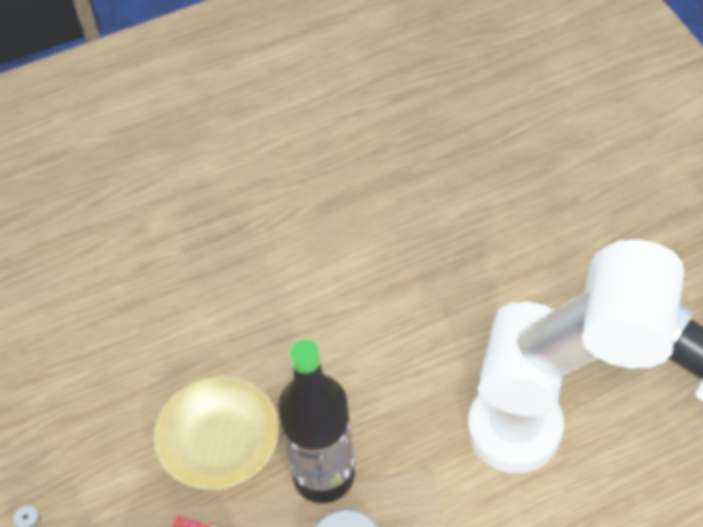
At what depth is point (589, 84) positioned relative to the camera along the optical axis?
1.83 metres

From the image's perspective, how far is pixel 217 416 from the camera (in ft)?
5.06

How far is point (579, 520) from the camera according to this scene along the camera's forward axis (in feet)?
4.75

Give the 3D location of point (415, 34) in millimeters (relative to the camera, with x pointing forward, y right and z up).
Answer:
(1896, 98, 352)

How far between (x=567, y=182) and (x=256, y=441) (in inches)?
22.64

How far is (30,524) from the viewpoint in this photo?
1463 millimetres

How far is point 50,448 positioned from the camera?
1533mm

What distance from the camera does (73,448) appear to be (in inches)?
60.30

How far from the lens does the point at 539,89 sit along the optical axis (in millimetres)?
1824

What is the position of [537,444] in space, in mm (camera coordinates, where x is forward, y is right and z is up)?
(1466, 223, -217)

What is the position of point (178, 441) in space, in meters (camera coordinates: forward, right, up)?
(1.522, -0.212, -0.218)

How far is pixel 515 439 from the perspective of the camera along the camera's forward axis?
1459mm

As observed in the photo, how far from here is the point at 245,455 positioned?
151.0 centimetres
